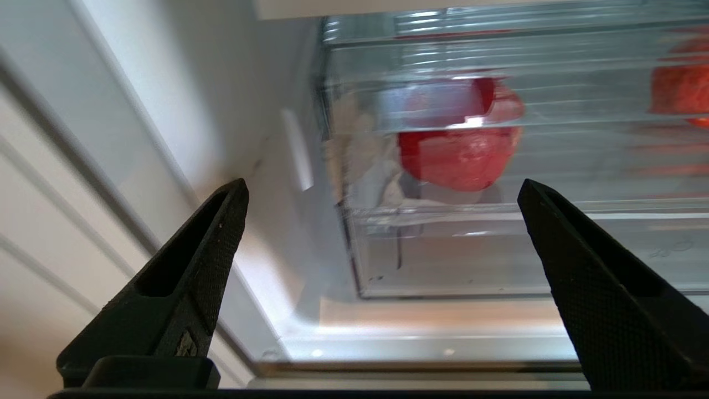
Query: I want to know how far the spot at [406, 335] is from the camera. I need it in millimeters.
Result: Roughly 210 millimeters from the viewpoint.
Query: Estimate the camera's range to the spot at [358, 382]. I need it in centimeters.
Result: It's about 23.6 centimeters away.
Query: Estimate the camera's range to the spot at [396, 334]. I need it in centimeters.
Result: It's about 21.0 centimeters away.
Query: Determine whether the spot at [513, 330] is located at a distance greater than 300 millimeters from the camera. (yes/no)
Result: no
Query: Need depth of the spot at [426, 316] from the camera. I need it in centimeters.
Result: Looks like 20.9 centimeters.
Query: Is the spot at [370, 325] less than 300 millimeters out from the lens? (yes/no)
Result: yes
